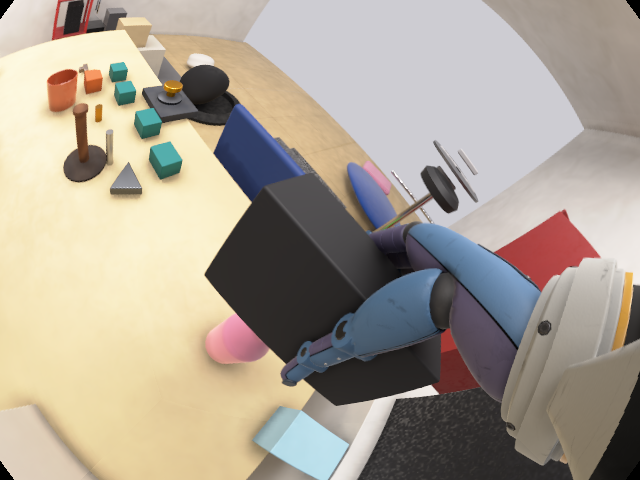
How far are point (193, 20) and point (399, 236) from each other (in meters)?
4.34

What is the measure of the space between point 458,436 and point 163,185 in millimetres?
744

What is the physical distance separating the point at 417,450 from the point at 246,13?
507.4 cm

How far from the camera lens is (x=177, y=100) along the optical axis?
0.52 m

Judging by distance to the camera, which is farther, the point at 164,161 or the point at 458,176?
the point at 458,176

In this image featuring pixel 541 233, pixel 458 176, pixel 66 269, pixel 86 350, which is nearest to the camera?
pixel 86 350

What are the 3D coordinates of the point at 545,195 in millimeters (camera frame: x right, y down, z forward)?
(2238, -442, 1527)

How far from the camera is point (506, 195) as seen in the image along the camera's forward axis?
226.2 cm

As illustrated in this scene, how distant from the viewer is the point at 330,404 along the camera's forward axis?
0.47 m

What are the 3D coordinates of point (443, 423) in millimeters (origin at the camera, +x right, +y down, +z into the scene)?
(217, 322, 281)

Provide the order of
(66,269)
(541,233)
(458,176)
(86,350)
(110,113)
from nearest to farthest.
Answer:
(86,350), (66,269), (110,113), (541,233), (458,176)

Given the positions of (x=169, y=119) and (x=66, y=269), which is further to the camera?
(x=169, y=119)

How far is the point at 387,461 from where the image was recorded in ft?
0.91

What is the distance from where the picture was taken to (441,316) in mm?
74

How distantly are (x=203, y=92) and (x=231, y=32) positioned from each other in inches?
113.41

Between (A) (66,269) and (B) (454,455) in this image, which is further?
(A) (66,269)

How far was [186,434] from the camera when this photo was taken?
23.9cm

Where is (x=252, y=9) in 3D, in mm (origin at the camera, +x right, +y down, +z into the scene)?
(-1174, -4010, 2537)

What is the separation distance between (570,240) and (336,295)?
95.6 cm

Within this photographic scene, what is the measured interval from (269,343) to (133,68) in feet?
3.31

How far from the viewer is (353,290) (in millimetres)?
116

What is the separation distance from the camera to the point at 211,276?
163mm

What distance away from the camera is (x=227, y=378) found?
33.6 centimetres
